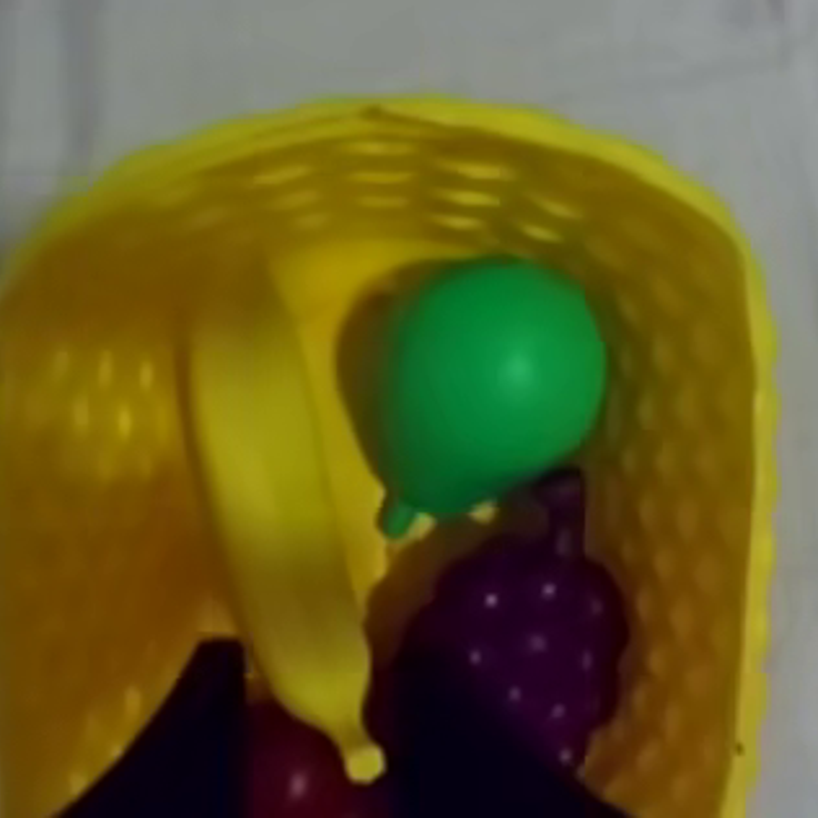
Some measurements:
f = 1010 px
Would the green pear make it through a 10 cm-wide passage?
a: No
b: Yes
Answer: b
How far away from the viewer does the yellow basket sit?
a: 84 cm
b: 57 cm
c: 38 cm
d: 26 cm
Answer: d
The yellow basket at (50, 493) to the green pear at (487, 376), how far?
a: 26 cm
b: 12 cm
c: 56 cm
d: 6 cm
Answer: b
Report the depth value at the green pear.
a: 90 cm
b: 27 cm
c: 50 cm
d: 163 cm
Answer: b
